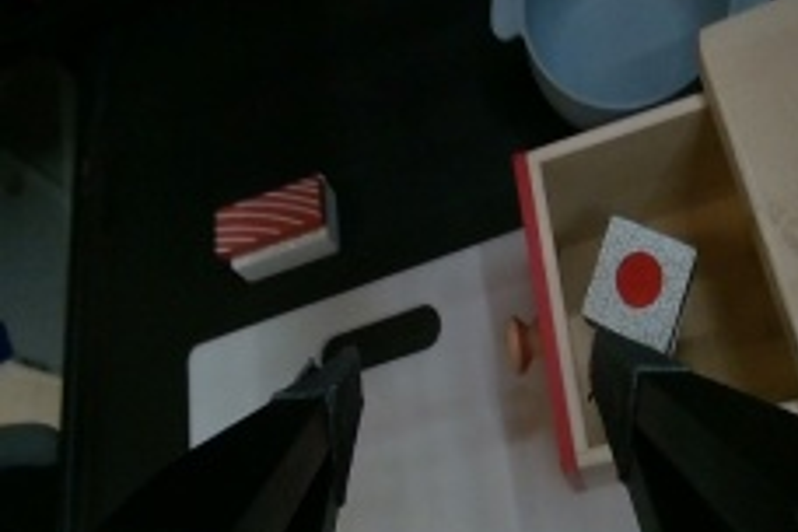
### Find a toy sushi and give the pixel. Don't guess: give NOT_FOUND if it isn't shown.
x=635, y=274

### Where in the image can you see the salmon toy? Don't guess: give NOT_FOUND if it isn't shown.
x=274, y=218

